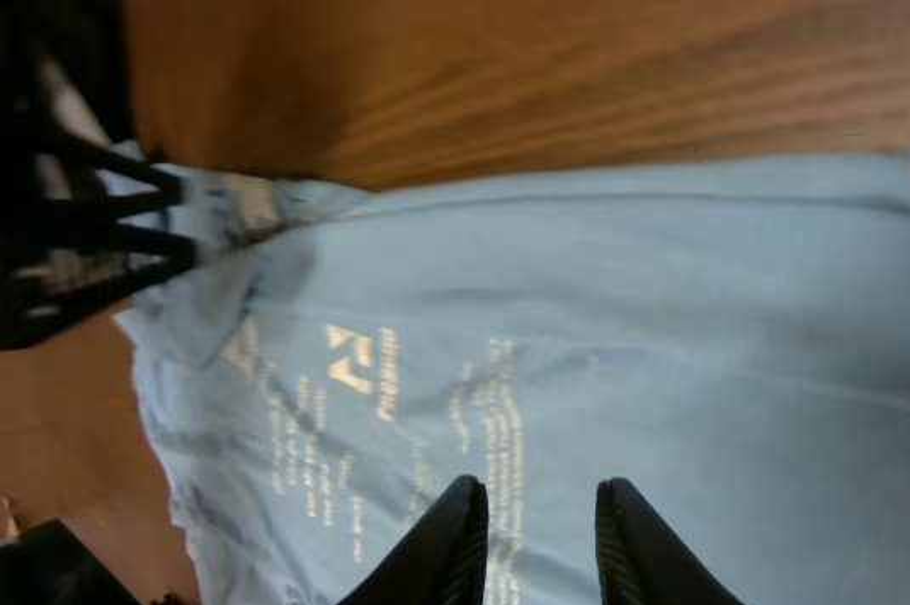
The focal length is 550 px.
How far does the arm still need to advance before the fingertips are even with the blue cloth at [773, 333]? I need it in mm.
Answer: 102
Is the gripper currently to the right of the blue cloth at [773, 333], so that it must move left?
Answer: no
